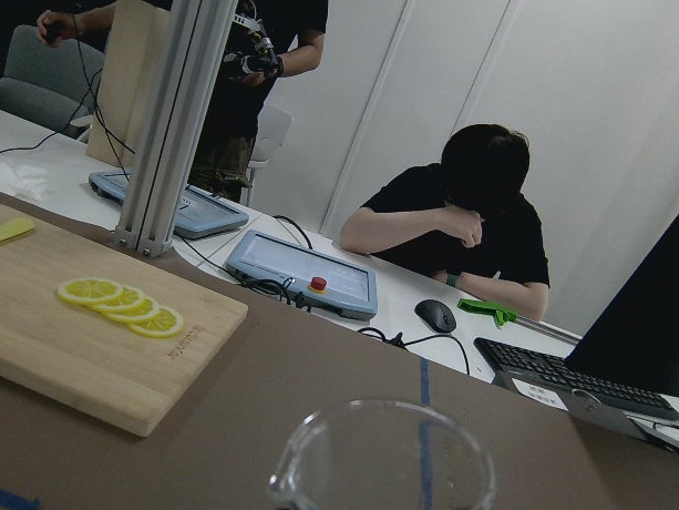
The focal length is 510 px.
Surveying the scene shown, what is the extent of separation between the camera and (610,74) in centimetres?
229.3

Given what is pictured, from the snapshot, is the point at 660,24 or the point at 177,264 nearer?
the point at 177,264

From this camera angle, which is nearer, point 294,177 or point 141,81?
point 141,81

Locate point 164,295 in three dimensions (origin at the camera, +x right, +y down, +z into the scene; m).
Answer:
(-0.192, 0.044, 0.560)

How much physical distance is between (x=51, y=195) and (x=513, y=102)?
2.019 metres

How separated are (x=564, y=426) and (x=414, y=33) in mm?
2071

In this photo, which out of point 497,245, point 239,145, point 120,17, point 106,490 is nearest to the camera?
point 106,490

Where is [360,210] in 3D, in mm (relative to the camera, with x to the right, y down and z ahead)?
(55, -117, 1333)

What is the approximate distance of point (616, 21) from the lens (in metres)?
2.227

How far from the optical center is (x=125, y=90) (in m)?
1.236

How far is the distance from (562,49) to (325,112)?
109.7 cm

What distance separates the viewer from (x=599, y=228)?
2.489 m

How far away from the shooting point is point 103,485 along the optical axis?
1.123 ft

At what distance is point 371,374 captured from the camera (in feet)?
1.967

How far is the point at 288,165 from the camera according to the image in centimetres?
255.8

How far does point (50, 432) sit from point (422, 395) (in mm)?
382

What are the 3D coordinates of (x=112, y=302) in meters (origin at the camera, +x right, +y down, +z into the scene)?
(-0.220, 0.046, 0.494)

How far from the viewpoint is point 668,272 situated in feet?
2.200

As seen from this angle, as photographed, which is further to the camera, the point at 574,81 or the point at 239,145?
the point at 574,81

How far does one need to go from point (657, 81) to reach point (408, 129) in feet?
3.641

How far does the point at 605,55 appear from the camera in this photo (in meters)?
2.272

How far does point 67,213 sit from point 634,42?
7.784ft

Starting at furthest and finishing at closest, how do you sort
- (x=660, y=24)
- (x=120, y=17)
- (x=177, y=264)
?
1. (x=660, y=24)
2. (x=120, y=17)
3. (x=177, y=264)
